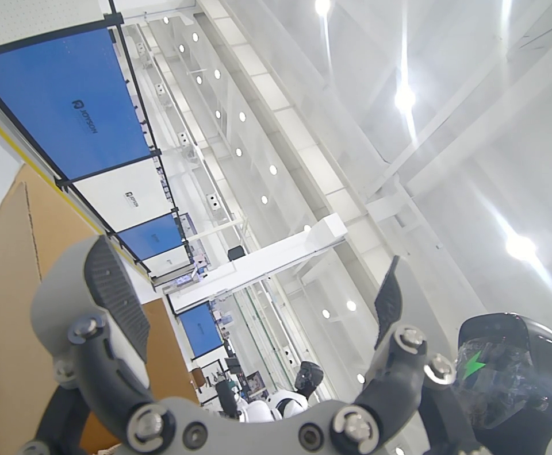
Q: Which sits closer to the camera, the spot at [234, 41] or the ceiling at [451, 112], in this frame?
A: the ceiling at [451, 112]
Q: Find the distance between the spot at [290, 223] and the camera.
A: 7.96 m
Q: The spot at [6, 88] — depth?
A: 1.88 m
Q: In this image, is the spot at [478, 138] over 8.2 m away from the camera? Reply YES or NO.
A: NO
